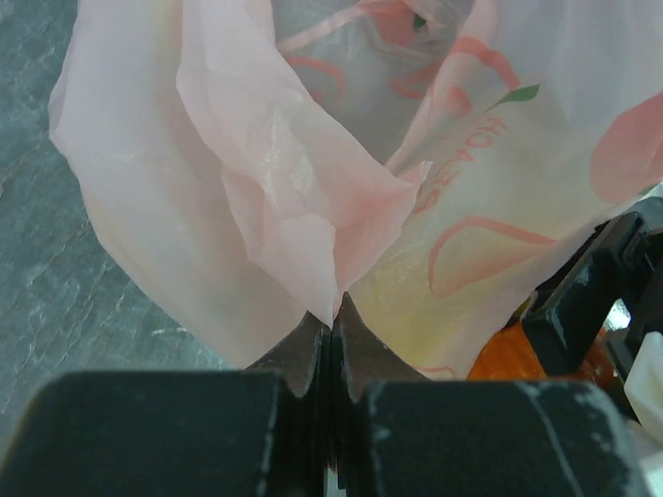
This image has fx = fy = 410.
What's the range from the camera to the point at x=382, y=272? 0.225 meters
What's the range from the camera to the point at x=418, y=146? 0.296 meters
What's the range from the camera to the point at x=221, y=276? 0.197 meters
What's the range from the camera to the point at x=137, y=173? 0.198 meters
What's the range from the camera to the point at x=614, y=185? 0.226 meters
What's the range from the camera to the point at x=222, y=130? 0.158 meters
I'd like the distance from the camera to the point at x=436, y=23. 0.337 meters
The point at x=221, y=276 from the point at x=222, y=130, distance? 0.072 meters
